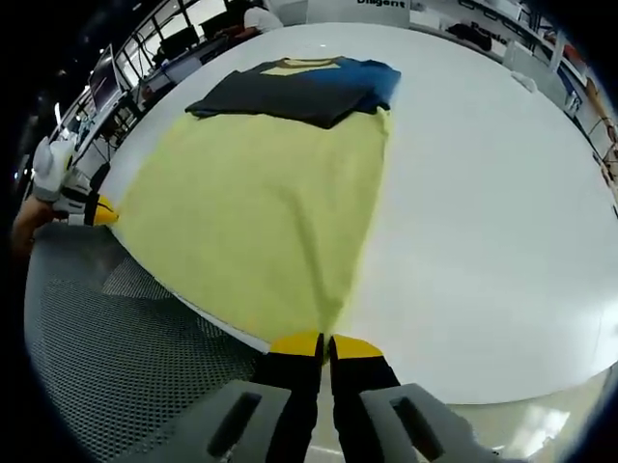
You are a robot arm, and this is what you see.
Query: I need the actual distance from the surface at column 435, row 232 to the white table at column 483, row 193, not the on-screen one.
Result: 75 millimeters.
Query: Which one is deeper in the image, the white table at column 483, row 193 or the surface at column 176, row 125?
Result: The surface at column 176, row 125.
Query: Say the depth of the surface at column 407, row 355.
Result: 104 millimeters.
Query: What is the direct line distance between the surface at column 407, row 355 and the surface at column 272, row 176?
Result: 171 millimeters.
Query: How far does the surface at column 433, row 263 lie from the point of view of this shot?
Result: 122 millimeters.
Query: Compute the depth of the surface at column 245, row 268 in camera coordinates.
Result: 141 millimeters.
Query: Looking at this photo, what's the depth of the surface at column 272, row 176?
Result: 167 millimeters.
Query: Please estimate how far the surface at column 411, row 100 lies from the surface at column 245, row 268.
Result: 266 millimeters.
